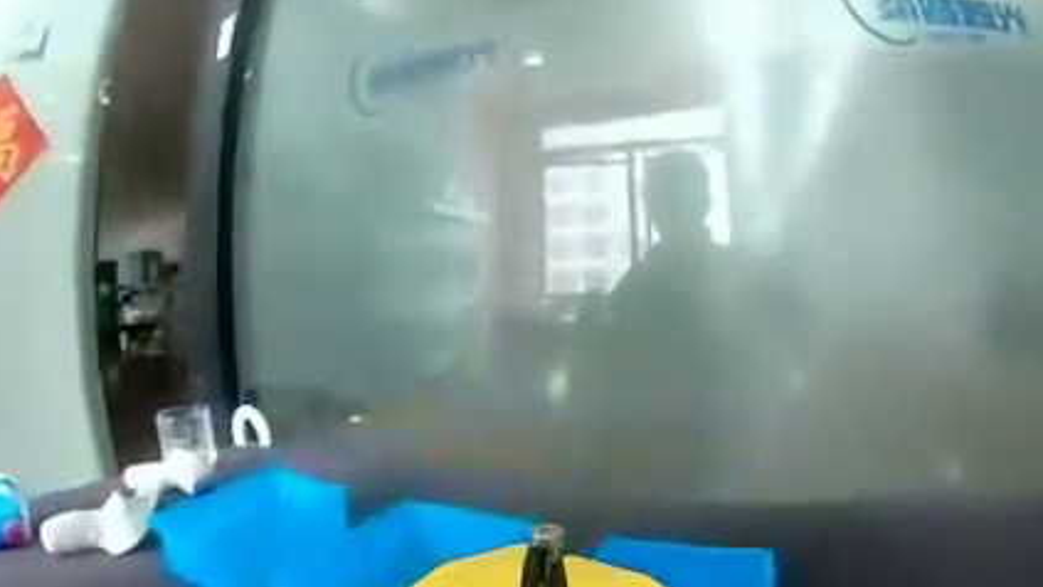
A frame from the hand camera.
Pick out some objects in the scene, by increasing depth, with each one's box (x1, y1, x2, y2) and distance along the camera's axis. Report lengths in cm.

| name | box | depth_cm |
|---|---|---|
| clear glass cup | [155, 404, 217, 474] | 55.4 |
| white tape roll | [229, 404, 271, 449] | 74.2 |

